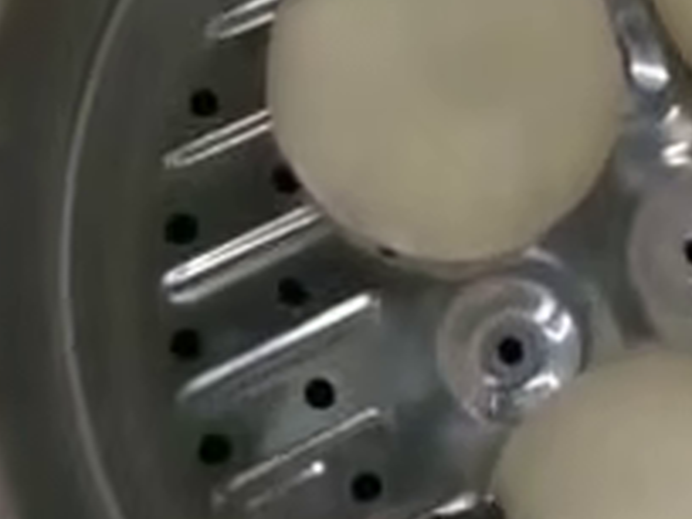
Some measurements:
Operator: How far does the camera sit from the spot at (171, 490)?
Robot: Close to 0.244 m.
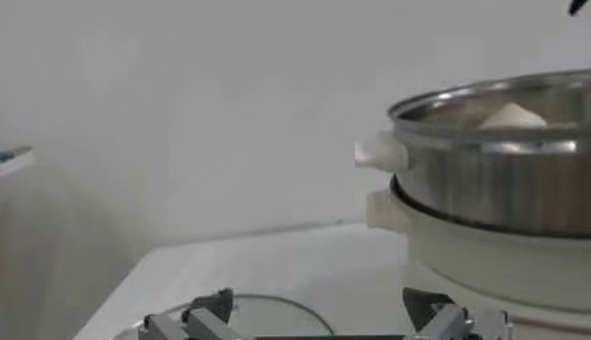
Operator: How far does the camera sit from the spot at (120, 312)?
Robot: Close to 0.552 m.
